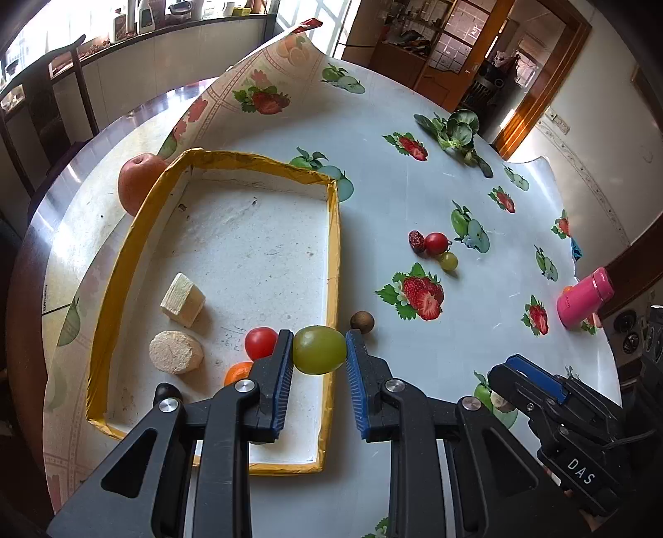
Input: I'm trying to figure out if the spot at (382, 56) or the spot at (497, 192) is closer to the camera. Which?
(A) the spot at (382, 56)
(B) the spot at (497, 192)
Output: (B) the spot at (497, 192)
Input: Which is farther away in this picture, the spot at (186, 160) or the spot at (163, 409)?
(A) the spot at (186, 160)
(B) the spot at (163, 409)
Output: (A) the spot at (186, 160)
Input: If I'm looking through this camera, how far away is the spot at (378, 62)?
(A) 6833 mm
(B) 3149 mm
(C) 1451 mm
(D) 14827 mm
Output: (C) 1451 mm
